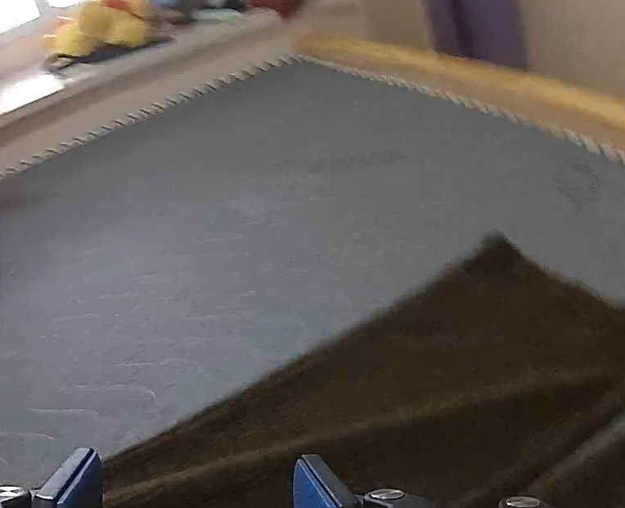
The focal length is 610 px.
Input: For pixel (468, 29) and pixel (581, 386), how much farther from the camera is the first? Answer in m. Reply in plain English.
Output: 0.790 m, approximately.
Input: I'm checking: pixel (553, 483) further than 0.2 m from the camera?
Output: yes
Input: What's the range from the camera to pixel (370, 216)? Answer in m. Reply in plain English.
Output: Approximately 0.663 m.
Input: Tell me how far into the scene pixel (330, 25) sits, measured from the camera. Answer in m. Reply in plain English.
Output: 1.424 m from the camera.
